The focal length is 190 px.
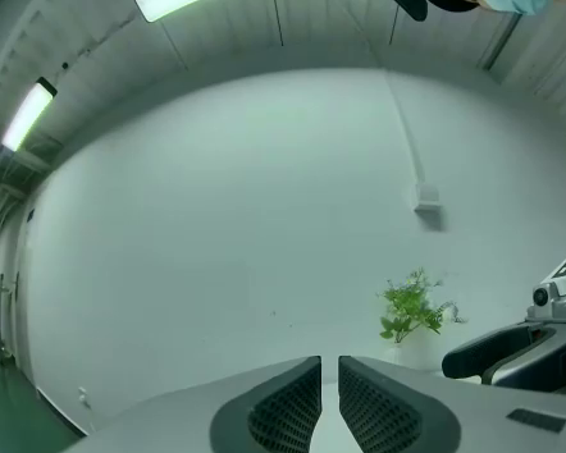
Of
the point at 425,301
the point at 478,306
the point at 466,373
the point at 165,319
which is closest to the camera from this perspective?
the point at 466,373

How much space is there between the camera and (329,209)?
0.664 m

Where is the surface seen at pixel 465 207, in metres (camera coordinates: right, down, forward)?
(0.688, -0.107, 0.549)

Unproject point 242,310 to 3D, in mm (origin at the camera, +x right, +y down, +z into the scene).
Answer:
(-143, 273, 613)

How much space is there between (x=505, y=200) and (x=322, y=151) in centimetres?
84.1

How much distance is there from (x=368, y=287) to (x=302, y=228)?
0.962 ft

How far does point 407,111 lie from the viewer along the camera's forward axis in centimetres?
76.5

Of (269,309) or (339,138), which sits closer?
(269,309)

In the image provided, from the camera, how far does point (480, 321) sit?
0.392 meters

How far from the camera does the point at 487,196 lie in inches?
21.25

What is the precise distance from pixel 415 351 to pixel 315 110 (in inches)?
41.92

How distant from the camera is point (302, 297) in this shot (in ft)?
1.896

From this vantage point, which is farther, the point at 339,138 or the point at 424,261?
the point at 339,138

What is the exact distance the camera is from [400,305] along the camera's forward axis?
39.3 centimetres

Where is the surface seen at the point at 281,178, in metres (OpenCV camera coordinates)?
(-0.010, -0.184, 0.755)

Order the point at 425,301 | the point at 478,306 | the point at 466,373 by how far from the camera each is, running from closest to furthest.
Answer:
1. the point at 466,373
2. the point at 425,301
3. the point at 478,306

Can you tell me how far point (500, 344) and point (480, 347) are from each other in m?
0.026

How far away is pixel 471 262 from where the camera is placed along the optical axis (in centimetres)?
47.5

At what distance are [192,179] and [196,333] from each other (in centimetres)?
64.0

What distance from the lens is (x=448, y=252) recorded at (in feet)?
1.677

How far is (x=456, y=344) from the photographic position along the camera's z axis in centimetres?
39.2

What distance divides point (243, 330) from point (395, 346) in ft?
1.572

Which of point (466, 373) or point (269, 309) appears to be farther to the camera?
point (269, 309)
